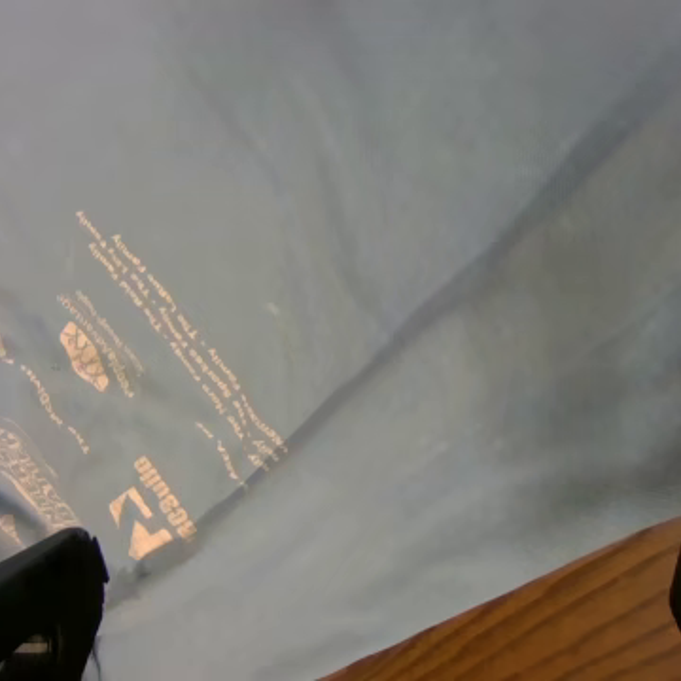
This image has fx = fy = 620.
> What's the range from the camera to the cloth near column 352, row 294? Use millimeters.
223 millimeters
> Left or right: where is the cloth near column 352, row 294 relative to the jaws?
left
